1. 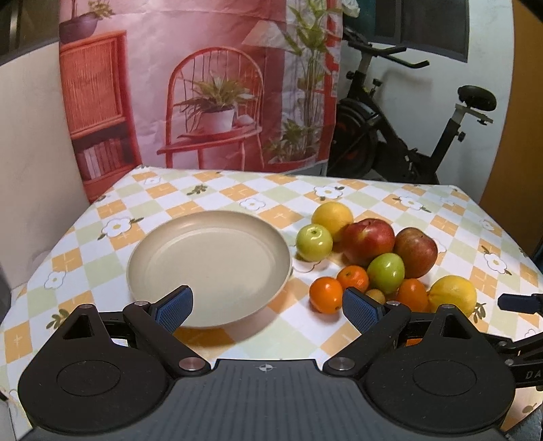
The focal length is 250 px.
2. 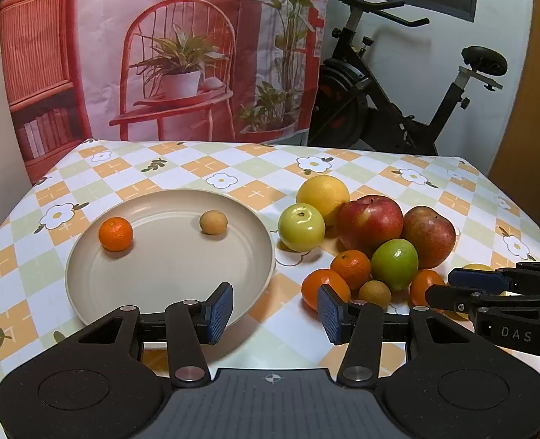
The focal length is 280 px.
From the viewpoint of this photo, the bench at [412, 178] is 445 mm away.
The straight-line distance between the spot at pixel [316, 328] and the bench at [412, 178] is 346 mm.
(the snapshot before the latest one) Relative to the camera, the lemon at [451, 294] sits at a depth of 215 mm.
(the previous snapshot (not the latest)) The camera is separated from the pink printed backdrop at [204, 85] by 763 mm.
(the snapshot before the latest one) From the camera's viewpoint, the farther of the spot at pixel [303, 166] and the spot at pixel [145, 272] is the spot at pixel [303, 166].
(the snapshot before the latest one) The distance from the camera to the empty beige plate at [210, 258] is 317 mm.
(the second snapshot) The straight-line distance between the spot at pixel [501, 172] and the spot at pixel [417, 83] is 782 mm.
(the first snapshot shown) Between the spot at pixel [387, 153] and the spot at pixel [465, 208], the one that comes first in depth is the spot at pixel [465, 208].
